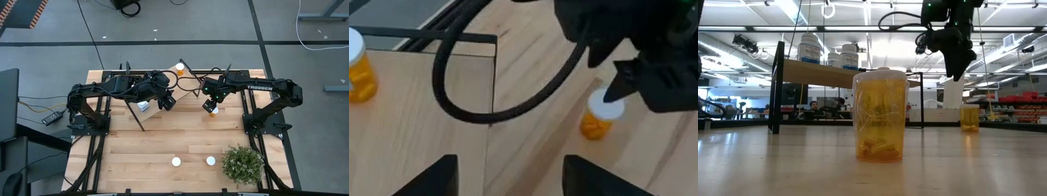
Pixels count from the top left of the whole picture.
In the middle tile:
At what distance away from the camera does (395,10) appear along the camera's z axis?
1.774 metres

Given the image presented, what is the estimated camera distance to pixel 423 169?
0.310 meters

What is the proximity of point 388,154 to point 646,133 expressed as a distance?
365 mm

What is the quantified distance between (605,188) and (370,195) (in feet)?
0.870

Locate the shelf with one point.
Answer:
(392, 131)

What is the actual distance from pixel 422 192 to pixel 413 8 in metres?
1.868

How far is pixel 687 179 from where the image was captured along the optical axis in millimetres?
493

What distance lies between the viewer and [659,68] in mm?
286

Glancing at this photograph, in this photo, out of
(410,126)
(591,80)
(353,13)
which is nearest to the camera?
(410,126)

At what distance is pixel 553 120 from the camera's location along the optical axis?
0.522 metres

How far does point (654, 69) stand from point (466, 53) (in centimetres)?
19.2

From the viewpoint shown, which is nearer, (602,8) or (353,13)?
(602,8)

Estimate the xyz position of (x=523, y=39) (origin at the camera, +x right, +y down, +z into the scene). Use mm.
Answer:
(-3, -98, 603)

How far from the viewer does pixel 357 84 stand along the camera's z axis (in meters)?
0.318

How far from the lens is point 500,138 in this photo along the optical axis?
1.634 feet

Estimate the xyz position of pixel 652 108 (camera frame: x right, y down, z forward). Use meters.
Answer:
(0.097, 0.008, 0.285)

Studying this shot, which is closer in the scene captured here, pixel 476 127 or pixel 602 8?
pixel 602 8

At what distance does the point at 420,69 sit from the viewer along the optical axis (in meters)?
0.368
